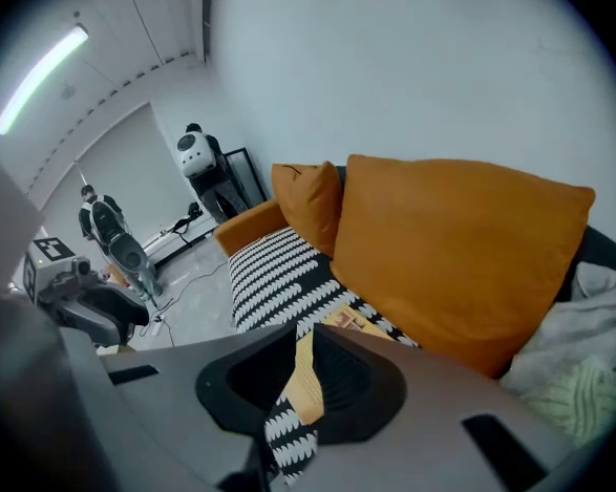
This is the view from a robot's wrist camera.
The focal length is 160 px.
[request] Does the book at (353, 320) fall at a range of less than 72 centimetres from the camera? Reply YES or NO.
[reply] YES
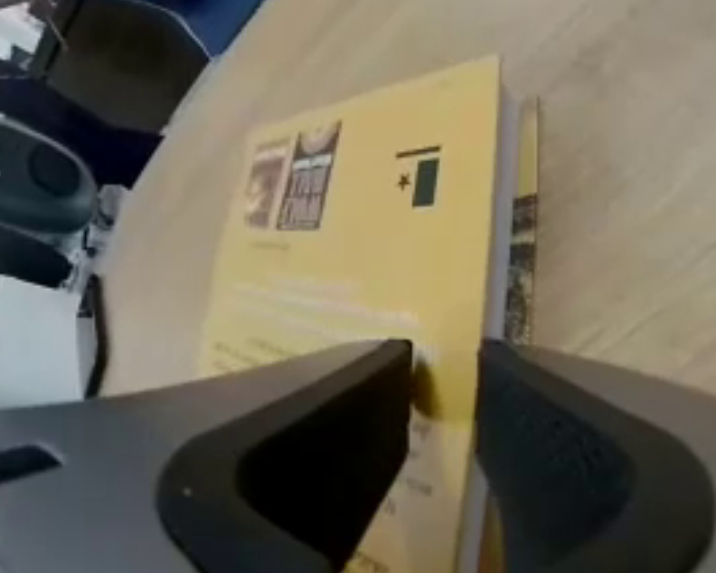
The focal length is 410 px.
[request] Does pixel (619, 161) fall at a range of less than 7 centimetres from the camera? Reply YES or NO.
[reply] NO
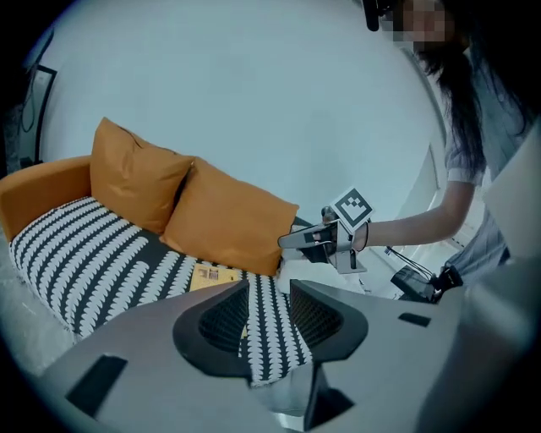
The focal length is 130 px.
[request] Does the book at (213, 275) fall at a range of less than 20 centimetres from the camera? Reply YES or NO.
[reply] NO
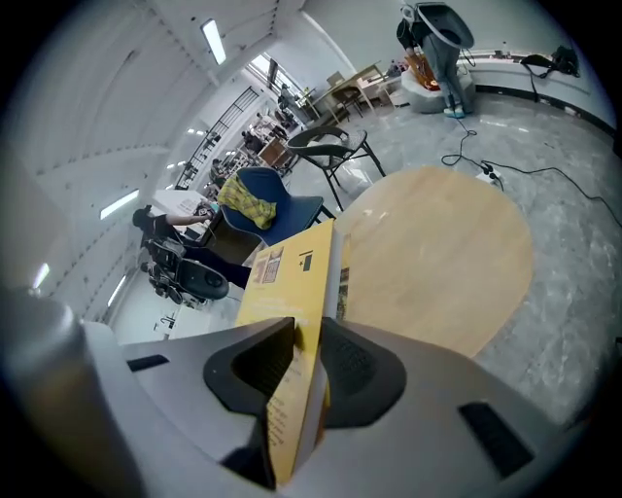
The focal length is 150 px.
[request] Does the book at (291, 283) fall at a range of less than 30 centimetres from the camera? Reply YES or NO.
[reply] YES
